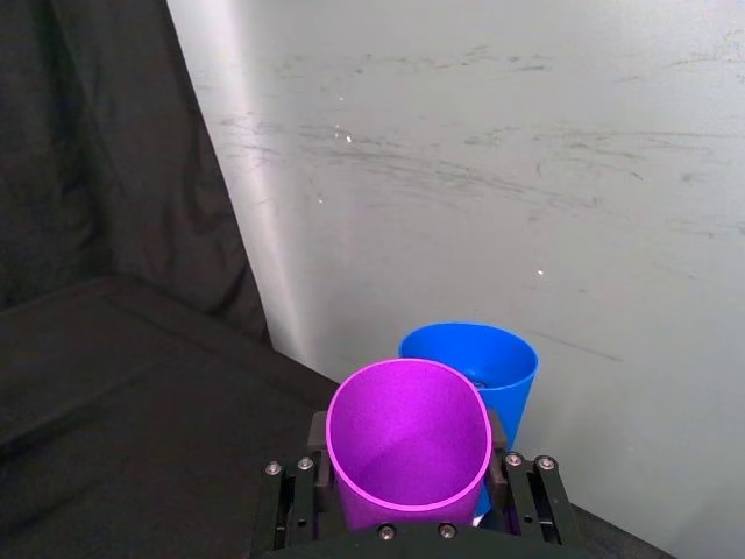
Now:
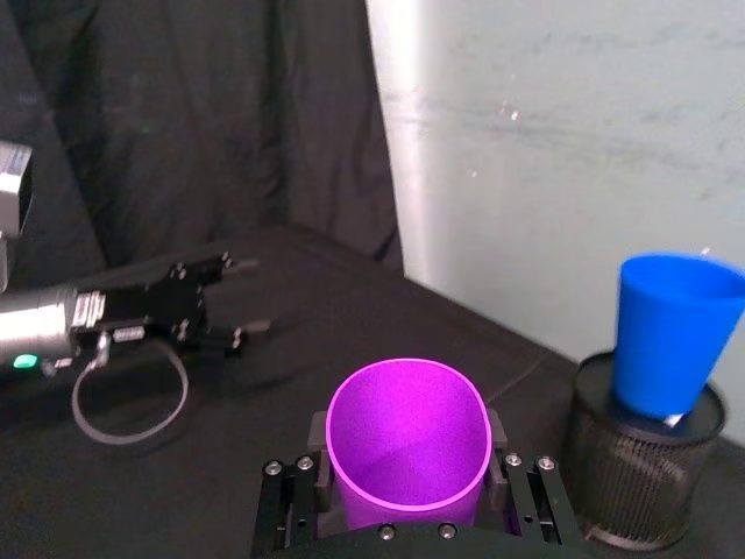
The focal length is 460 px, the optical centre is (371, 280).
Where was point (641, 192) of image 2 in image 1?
[477, 216]
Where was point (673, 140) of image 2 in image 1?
[496, 163]
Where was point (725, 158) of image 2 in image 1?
[544, 182]
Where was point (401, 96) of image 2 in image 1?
[235, 119]
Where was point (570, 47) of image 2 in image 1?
[391, 68]
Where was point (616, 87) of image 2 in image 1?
[438, 110]
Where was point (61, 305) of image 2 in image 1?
out of view
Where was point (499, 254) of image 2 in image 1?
[357, 283]
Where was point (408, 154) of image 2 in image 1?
[253, 182]
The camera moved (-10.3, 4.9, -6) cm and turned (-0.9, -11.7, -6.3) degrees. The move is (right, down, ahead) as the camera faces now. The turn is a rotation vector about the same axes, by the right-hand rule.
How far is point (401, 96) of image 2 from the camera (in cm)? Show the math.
In image 1: (235, 119)
Lens distortion: small
With the camera's turn undone = (235, 119) rotated by (0.9, 11.7, 6.3) degrees = (350, 108)
Shift in x = 350 - 401 = -51 px
Pixels from centre = 350 - 371 = -21 px
Depth = (focal length × move right - pixels from centre × move ahead) / shift = (460 × (-10.3) - (-21) × (-6)) / (-51) = (-4738 - 126) / (-51) = -4864 / (-51) = 95.4 cm
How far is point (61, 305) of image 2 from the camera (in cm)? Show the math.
In image 1: out of view, so can't triangulate
Depth by eye ≈ 35.3 cm
